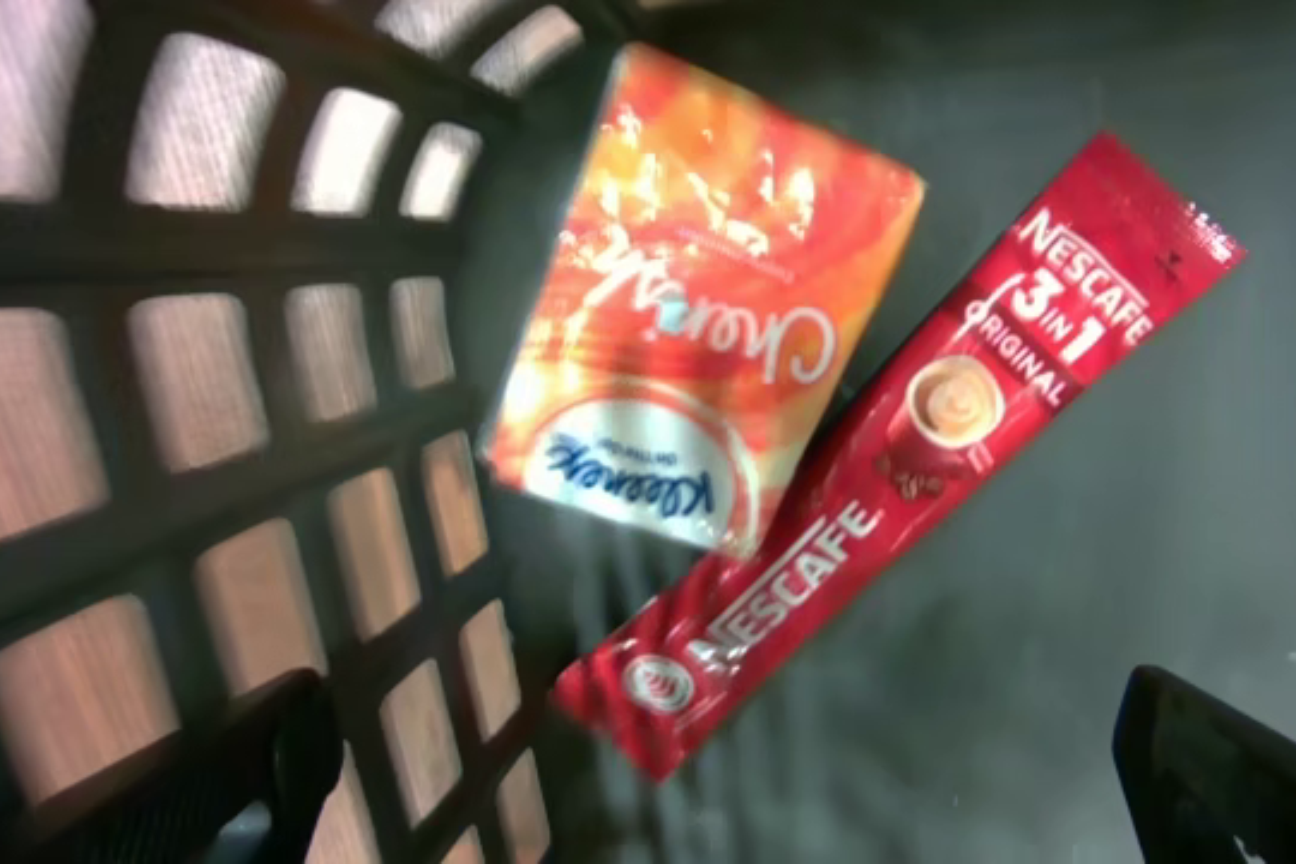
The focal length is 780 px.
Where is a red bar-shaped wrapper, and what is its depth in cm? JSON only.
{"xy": [1114, 253], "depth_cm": 13.7}
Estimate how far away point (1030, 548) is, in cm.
15.9
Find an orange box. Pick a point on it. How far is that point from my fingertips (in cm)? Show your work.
Where the fingertips would meet: pixel (720, 709), depth: about 9.5 cm
Orange box: pixel (740, 217), depth: about 12.3 cm
Forward = object depth - fingertip depth = 12.3 - 9.5 = 2.8 cm
Right of the fingertips: about 0.3 cm
Down from the fingertips: about -6.8 cm
Straight-line distance = sqrt(forward^2 + right^2 + down^2) = sqrt(2.8^2 + 0.3^2 + (-6.8)^2) = 7.4 cm
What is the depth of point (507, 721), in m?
0.16
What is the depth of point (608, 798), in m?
0.18
